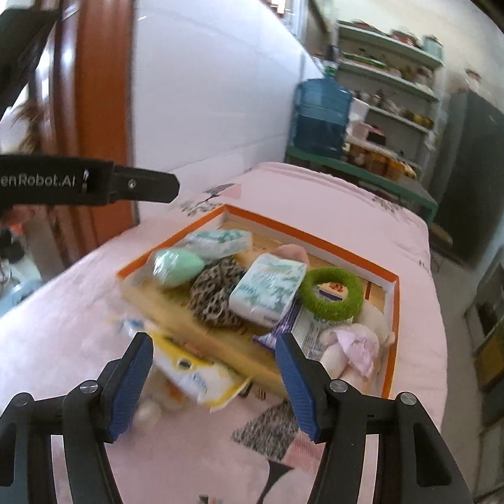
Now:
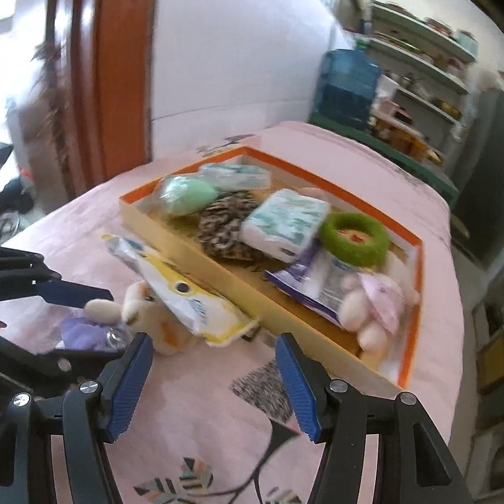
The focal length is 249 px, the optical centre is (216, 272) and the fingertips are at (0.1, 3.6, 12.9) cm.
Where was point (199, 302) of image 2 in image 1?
[199, 375]
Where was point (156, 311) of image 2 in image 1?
[161, 377]
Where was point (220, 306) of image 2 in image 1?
[216, 373]
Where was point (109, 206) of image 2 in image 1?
[105, 277]
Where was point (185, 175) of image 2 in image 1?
[174, 247]
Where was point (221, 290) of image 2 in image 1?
[216, 355]
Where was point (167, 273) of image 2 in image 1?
[171, 351]
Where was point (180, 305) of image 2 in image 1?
[183, 382]
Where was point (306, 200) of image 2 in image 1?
[285, 264]
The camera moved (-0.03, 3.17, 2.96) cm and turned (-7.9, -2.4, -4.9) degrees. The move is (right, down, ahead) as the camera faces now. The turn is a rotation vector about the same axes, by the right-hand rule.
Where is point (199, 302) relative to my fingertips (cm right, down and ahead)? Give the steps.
In image 1: (199, 375)
Lens distortion: too large to triangulate
Depth by eye ≈ 13.9 cm
Right of the camera = (x − centre x) × depth ÷ focal length = (199 − 216) × 13.9 ÷ 249 = -0.9 cm
Down from the camera = (y − centre y) × depth ÷ focal length = (302 − 272) × 13.9 ÷ 249 = 1.7 cm
Offset = (right, down, depth) − fingertips = (-0.9, 1.7, 13.9) − (0.1, 3.6, 12.9) = (-1.0, -1.9, 1.0) cm
Would closing now pinch that exact spot? maybe
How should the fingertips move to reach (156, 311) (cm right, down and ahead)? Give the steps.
In image 1: (161, 377)
Lens distortion: too large to triangulate
Depth by eye ≈ 15.2 cm
Right of the camera ≈ -3.8 cm
Down from the camera ≈ 2.5 cm
Offset = (right, down, depth) − fingertips = (-3.8, 2.5, 15.2) − (0.1, 3.6, 12.9) = (-3.9, -1.1, 2.3) cm
Would closing now pinch that exact spot? no
